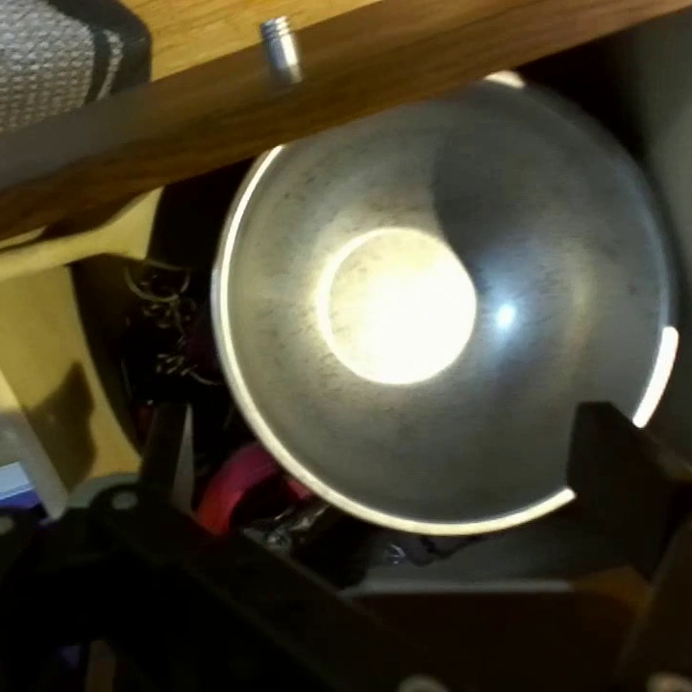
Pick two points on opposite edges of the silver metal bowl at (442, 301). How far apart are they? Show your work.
Actual size ≈ 18.9 cm
Edge pixels: (231, 386), (668, 250)
Apparent size = √((668 − 231)² + (386 − 250)²) = 458 px
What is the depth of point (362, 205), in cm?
34.9
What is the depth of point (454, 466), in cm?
33.0
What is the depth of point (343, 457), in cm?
32.5
